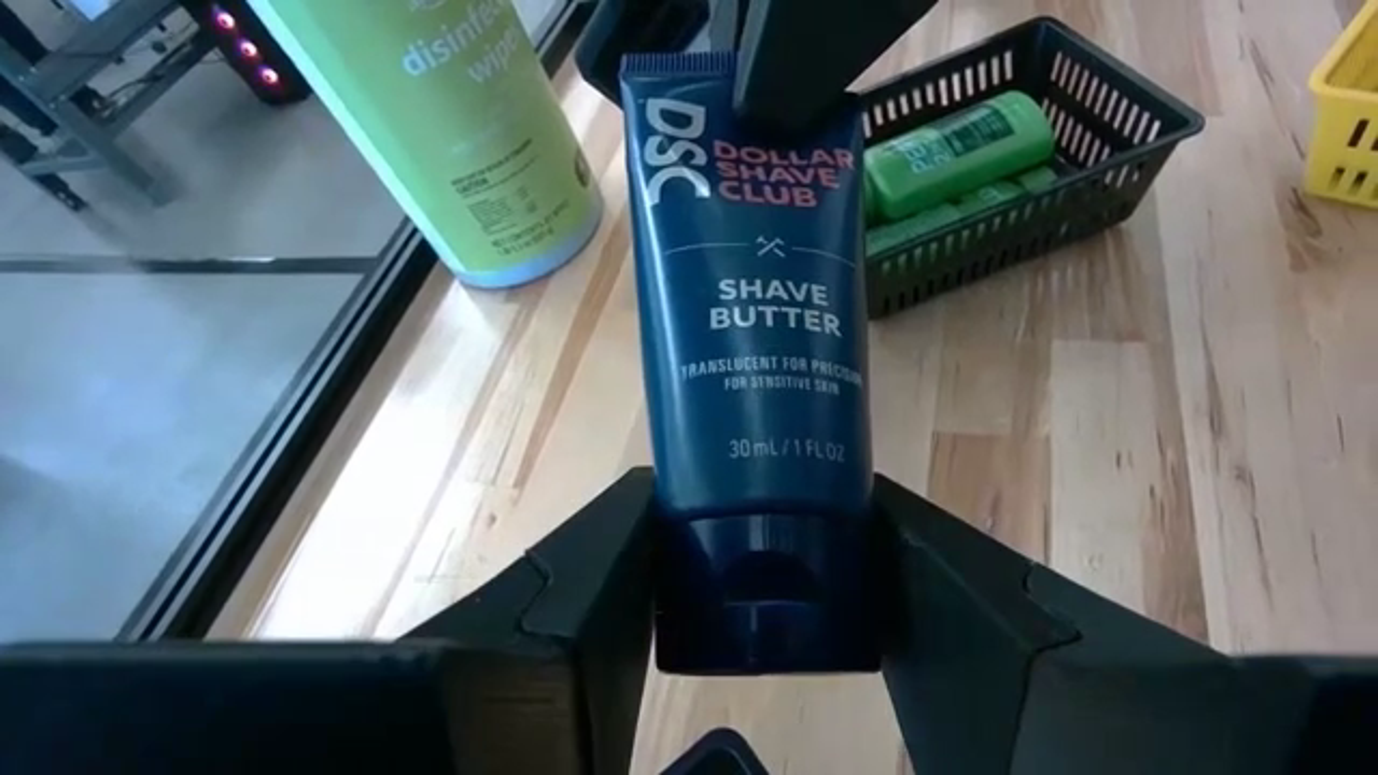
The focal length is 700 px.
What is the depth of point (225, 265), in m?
2.531
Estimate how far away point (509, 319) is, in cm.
40.6
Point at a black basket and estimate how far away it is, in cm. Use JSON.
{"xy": [1122, 121], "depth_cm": 30.3}
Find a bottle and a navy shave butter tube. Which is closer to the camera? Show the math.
Bottle: at (982, 143), depth ~ 30.8 cm
Navy shave butter tube: at (743, 201), depth ~ 10.2 cm
Compare the depths: 10.2 < 30.8
Closer: navy shave butter tube
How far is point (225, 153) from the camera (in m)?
3.172
